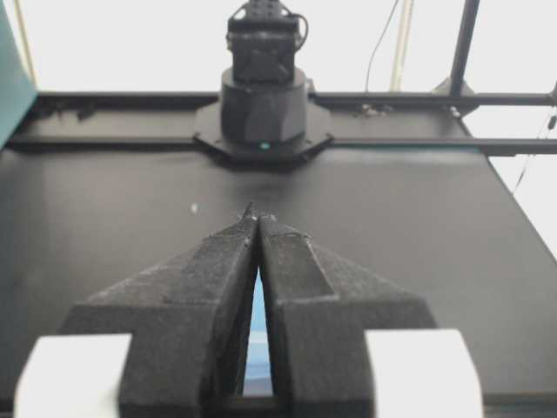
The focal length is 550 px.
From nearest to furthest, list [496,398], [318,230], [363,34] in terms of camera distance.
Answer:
1. [496,398]
2. [318,230]
3. [363,34]

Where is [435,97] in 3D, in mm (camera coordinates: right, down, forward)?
(297, -193, 985)

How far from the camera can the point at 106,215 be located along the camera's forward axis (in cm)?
66.8

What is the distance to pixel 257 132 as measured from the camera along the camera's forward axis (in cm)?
76.4

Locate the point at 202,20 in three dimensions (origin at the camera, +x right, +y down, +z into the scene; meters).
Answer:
(-0.153, -0.427, 1.277)

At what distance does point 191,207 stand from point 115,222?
0.09 metres

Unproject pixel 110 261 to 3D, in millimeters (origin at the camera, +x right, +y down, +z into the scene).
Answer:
(-167, 60, 588)

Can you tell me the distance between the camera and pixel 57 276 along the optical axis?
0.57 m

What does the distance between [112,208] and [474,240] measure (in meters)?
0.43

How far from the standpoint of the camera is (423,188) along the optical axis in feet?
2.41

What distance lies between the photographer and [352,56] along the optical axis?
1.29 metres

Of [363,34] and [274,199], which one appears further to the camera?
[363,34]

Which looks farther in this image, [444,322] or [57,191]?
[57,191]

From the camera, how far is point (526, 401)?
0.44 meters

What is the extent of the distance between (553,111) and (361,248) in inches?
24.83

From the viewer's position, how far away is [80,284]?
1.823ft

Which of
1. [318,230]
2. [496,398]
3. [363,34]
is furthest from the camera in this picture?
[363,34]

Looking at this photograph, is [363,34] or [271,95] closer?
[271,95]

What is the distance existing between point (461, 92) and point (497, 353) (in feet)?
2.11

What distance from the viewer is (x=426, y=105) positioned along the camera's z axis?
98.7 centimetres

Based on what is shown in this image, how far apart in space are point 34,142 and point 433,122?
63.6 cm

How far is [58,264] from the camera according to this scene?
58.5cm

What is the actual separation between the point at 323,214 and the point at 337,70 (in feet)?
2.39
